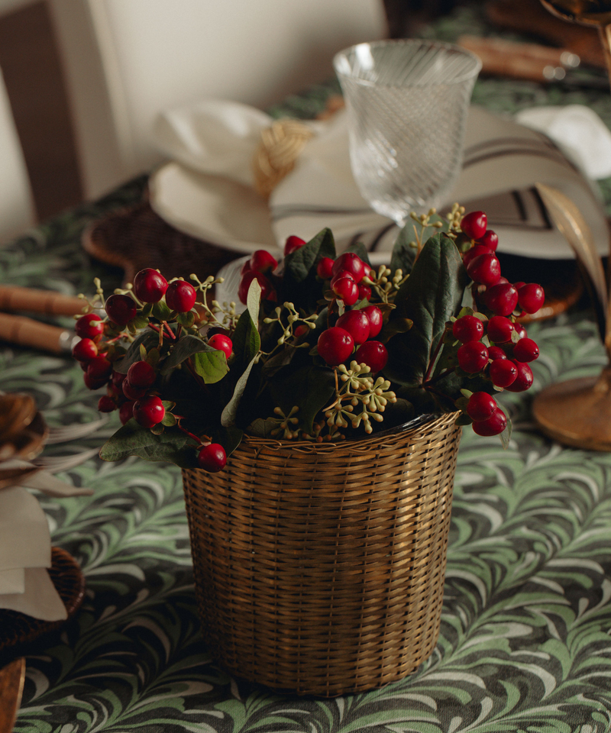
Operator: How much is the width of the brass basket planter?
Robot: About 0.140 meters.
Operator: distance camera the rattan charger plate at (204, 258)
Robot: About 0.786 meters.
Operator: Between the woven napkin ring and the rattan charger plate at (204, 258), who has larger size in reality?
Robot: The rattan charger plate.
